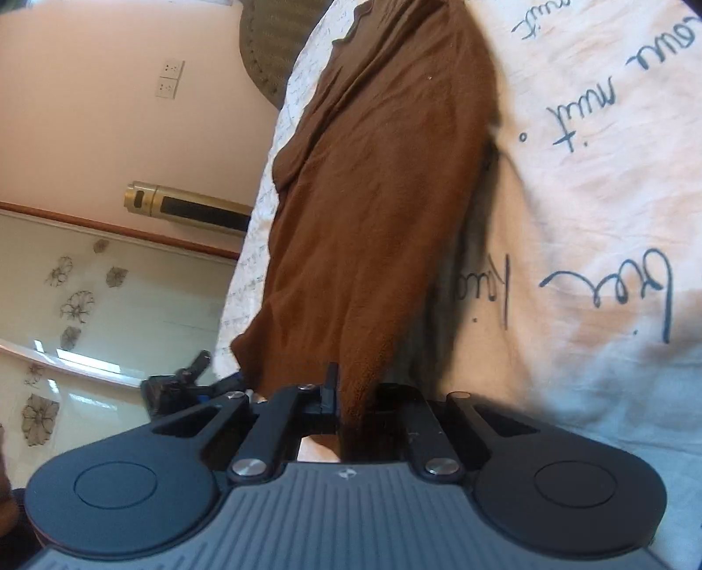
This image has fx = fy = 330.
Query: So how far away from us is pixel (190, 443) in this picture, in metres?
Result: I'd say 0.060 m.
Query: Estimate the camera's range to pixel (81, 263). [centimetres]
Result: I'd estimate 101.2 cm.
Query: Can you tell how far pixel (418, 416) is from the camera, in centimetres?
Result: It's 7.7 cm away.
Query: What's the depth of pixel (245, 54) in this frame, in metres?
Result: Looks like 0.902 m.
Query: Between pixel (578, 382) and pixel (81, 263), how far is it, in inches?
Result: 59.0 in or so.
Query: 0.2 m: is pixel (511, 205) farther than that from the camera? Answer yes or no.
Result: No
